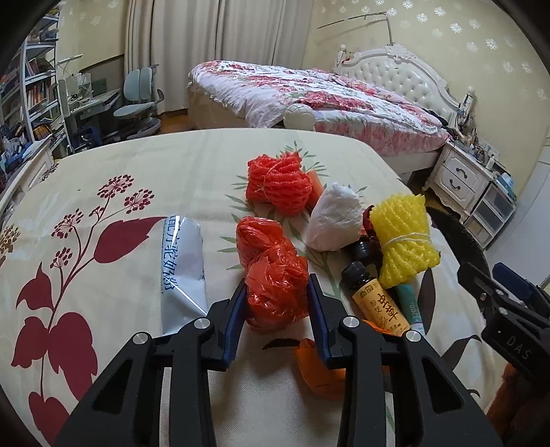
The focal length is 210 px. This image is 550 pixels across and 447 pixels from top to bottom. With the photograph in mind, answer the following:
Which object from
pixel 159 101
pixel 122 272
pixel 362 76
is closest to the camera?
pixel 122 272

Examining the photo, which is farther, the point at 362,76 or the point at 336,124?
the point at 362,76

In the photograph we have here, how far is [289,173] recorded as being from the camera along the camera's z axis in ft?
0.597

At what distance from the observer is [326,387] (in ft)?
0.297

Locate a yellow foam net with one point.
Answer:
[402,234]

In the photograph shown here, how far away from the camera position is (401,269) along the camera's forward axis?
12.3 centimetres

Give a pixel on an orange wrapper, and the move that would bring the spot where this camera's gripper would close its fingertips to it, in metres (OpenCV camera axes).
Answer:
[316,371], offset (0.022, 0.040, -0.038)

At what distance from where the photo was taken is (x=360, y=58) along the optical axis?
6.068 feet

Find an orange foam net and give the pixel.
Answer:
(278, 186)

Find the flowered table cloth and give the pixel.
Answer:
(137, 172)

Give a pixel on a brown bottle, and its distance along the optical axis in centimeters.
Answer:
(375,303), 13.0 centimeters

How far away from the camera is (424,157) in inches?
48.99

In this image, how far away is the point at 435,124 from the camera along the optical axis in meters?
1.136

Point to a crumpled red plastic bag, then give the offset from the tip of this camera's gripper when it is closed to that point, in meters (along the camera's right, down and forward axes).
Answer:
(271, 265), offset (-0.002, -0.017, -0.024)

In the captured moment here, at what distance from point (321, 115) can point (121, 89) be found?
246.2 cm

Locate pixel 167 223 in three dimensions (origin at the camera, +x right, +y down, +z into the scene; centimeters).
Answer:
(-8.3, -0.6, 14.5)

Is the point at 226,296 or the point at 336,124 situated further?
the point at 336,124

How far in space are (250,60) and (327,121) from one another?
2503mm

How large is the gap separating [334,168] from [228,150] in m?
0.159

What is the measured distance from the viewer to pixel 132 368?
4.5 centimetres

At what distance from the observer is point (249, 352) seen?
11.8cm

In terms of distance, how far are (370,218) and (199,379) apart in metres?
0.157

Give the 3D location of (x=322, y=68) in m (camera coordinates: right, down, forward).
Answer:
(0.704, -2.460, 2.445)
